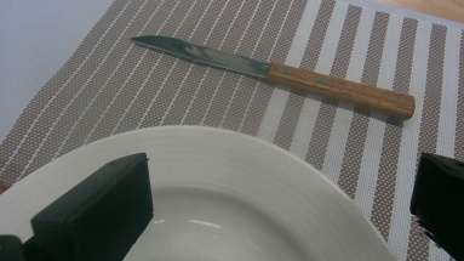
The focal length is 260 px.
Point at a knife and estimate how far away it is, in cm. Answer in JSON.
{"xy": [393, 103], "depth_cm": 16.7}
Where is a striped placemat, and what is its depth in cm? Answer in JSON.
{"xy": [124, 88], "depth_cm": 18.3}
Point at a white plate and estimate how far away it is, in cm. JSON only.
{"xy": [257, 227], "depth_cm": 12.9}
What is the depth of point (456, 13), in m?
0.25
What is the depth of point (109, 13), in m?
0.21
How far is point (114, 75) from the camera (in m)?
0.19
